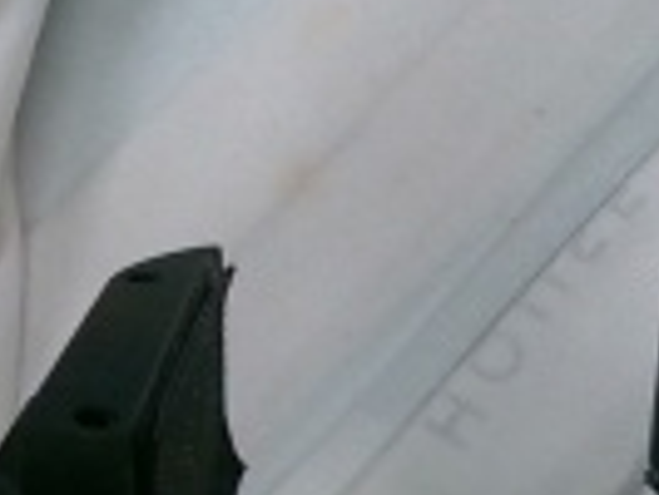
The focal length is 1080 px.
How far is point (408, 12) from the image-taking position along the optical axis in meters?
0.214

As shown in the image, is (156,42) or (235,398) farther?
(156,42)

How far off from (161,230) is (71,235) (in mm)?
19

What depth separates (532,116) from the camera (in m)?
0.201

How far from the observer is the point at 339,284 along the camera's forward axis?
0.202m

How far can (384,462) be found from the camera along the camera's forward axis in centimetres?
16.4

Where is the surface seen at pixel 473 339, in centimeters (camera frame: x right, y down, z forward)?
(2.4, 1.6, 18.1)

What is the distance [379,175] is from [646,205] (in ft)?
0.175

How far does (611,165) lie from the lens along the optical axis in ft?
0.594

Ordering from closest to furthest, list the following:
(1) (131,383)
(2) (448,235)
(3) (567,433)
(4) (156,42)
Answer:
(1) (131,383), (3) (567,433), (2) (448,235), (4) (156,42)

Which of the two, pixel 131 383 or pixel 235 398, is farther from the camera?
pixel 235 398

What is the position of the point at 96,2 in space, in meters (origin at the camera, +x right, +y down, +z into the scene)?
(-0.049, -0.051, 0.233)

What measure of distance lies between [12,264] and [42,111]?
3.5cm

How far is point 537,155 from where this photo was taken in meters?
0.198

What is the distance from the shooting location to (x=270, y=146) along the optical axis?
0.213m

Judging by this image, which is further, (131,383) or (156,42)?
(156,42)

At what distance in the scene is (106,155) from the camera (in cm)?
22.3

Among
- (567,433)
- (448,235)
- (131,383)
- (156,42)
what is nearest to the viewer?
(131,383)

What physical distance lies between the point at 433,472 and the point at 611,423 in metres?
0.028

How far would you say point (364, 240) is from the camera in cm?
20.3

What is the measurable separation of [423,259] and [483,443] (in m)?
0.047

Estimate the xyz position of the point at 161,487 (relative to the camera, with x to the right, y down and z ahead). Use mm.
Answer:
(-13, 19, 83)
